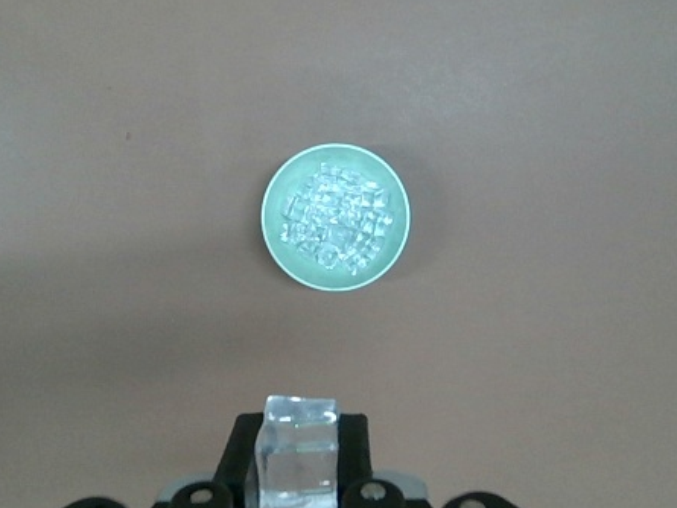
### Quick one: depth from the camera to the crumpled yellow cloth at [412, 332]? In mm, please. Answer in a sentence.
I can't tell, because I don't see any crumpled yellow cloth.

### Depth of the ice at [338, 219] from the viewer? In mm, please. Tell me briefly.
Roughly 560 millimetres from the viewpoint.

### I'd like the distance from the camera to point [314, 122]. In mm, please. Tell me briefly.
Around 568 millimetres.

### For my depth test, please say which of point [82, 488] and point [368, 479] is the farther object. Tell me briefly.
The more distant is point [82, 488].

